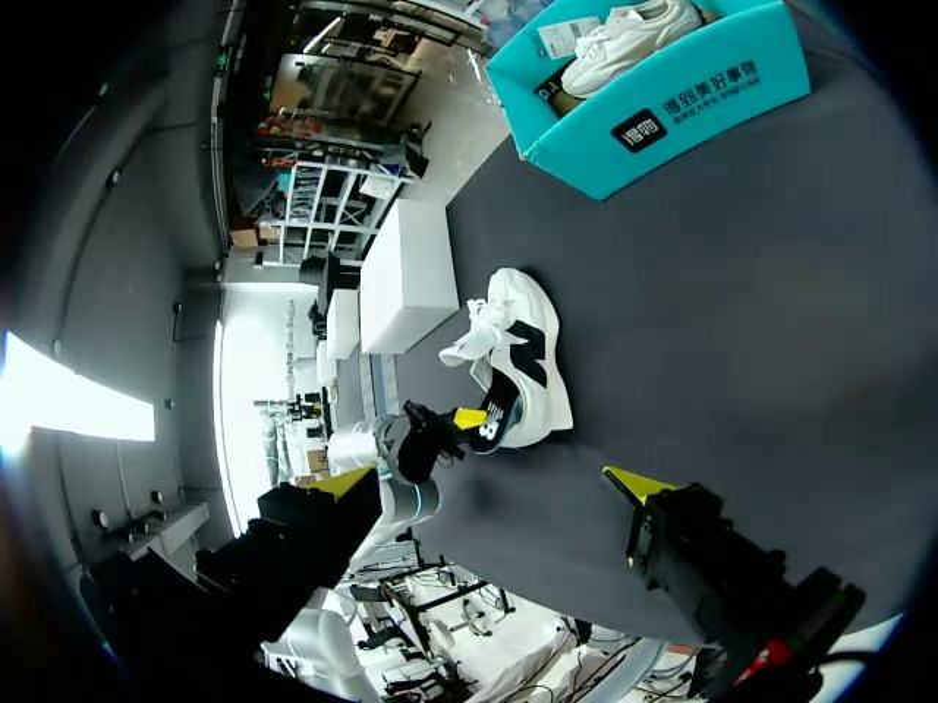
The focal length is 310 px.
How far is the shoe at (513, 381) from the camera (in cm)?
46.6
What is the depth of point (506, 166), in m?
0.55
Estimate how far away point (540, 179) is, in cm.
48.0
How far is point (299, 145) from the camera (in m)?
2.15
